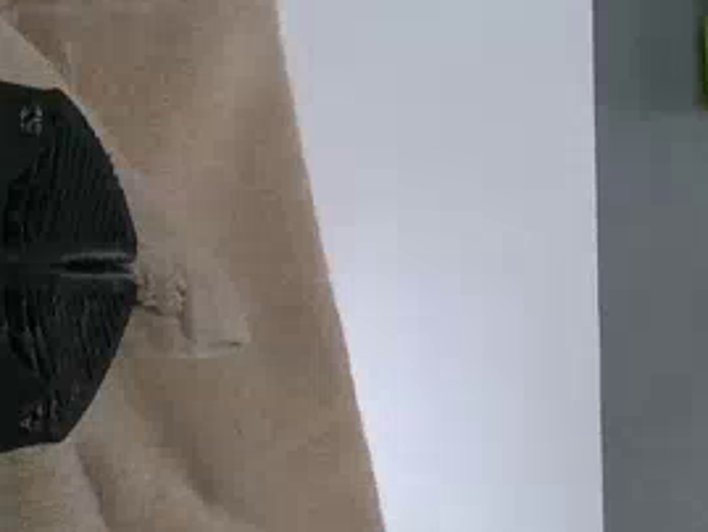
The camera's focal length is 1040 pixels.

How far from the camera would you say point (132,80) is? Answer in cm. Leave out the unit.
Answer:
32.3
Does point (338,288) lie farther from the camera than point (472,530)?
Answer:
No
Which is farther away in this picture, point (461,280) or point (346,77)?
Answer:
point (461,280)
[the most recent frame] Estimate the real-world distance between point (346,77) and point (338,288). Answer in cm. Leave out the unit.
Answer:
8.2
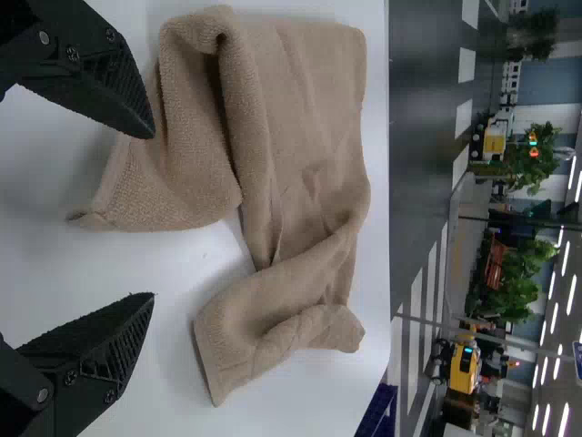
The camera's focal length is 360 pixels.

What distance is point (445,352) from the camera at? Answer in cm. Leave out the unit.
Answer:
660.1
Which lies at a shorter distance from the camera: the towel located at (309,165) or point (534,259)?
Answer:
towel located at (309,165)
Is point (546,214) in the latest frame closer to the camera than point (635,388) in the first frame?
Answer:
No
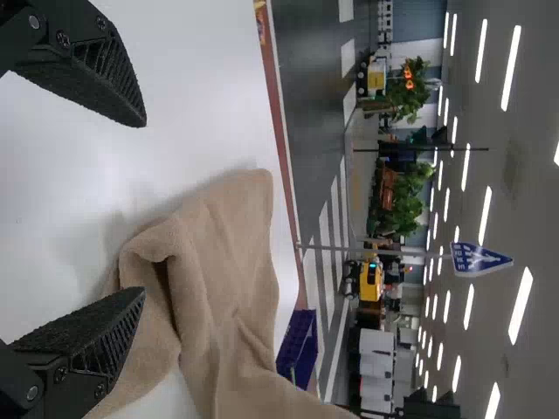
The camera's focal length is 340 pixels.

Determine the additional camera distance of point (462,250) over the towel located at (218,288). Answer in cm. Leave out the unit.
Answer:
284.7
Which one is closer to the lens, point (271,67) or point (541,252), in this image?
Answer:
point (271,67)
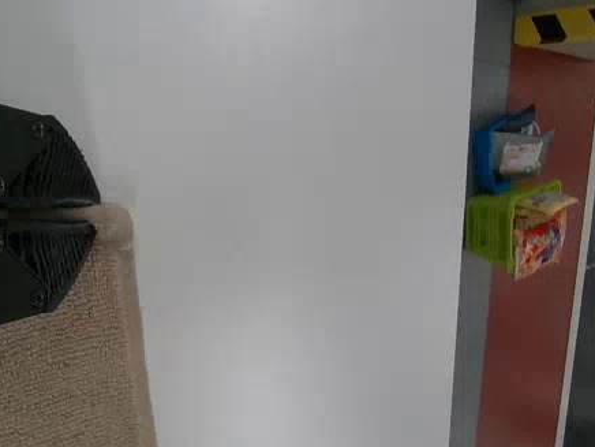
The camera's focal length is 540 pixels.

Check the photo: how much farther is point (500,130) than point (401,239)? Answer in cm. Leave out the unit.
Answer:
151.8
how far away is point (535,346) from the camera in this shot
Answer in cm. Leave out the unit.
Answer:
250.9
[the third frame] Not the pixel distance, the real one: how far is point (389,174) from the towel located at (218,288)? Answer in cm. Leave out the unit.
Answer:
1293.1
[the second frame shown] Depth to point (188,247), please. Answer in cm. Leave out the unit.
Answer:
27.8
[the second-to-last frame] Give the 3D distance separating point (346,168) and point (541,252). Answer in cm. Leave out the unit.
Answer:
357.3
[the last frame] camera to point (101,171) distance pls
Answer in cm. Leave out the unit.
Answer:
20.6
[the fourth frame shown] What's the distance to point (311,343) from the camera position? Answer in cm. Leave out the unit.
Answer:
30.0
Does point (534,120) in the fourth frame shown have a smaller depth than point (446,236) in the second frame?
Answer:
Yes
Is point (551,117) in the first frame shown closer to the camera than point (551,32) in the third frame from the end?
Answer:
Yes
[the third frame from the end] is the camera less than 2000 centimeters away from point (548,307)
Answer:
Yes
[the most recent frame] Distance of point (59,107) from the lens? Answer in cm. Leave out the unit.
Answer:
19.1
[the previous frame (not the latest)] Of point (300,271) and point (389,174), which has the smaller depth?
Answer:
point (300,271)
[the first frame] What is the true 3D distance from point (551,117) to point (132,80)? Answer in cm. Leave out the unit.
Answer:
21.6
